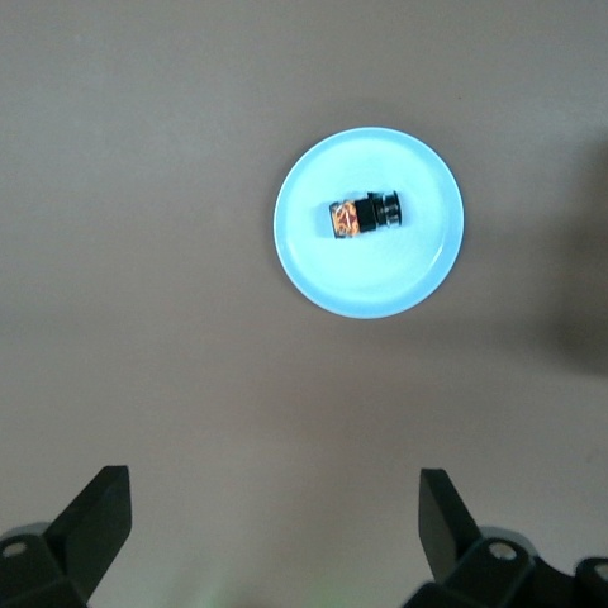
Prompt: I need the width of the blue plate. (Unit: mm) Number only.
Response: 187

